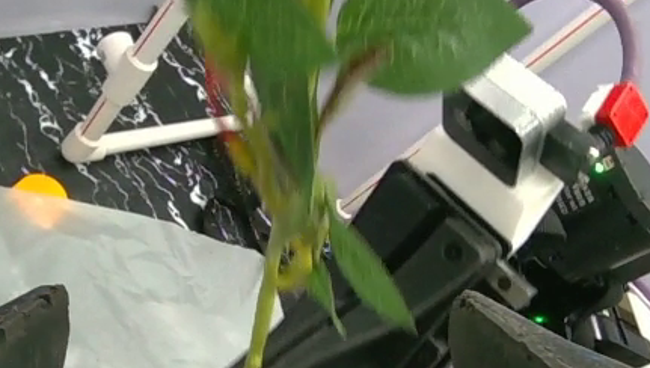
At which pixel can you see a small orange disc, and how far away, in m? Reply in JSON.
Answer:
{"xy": [36, 187], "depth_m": 0.666}

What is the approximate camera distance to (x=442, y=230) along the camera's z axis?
0.260 meters

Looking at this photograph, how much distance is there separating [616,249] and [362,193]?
68.1cm

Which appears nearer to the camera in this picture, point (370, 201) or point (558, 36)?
point (370, 201)

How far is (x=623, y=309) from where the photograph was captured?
0.395 m

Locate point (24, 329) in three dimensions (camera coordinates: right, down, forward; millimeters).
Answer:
(-55, 27, 114)

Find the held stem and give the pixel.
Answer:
[272,291]

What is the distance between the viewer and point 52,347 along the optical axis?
0.421 ft

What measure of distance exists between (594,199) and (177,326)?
0.529 metres

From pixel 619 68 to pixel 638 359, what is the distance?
49.5cm

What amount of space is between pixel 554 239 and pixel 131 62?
0.456 meters

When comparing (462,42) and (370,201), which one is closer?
(462,42)

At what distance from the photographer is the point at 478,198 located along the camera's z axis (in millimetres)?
273

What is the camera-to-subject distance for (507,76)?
0.831ft

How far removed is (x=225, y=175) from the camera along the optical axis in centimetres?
92.1

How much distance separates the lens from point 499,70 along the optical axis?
25.5cm

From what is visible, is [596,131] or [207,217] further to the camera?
[207,217]

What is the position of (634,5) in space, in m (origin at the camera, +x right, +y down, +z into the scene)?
(0.341, -0.198, 0.766)

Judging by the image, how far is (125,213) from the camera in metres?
0.707
